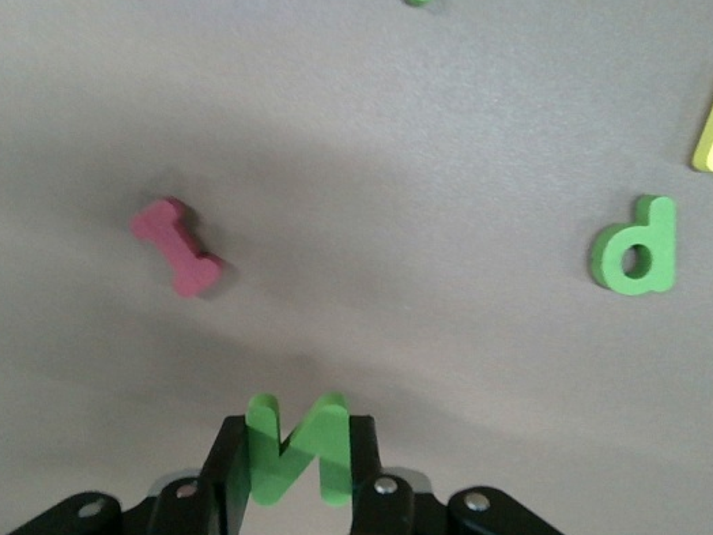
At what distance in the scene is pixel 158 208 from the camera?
0.544 feet

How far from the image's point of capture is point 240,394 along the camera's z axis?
7.44 inches

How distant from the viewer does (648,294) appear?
188mm

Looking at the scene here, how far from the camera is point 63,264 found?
17.5 centimetres

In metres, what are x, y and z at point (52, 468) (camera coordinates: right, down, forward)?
(-0.113, 0.075, 0.192)

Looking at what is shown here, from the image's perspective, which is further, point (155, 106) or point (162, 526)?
point (155, 106)

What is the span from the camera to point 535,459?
0.200 meters

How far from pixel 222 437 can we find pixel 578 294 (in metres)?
0.127

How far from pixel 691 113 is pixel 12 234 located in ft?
0.754

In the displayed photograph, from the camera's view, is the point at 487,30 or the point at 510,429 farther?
the point at 510,429

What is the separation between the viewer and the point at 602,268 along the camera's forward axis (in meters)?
0.178

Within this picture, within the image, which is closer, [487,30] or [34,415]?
[487,30]

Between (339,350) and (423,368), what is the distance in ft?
0.101

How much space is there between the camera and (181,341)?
0.602ft

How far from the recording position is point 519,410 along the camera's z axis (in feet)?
0.640

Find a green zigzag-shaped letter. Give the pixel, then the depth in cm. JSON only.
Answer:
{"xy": [293, 444], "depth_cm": 14.9}

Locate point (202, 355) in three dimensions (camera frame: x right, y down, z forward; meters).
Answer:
(-0.055, 0.031, 0.185)

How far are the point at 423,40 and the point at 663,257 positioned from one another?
0.349 ft
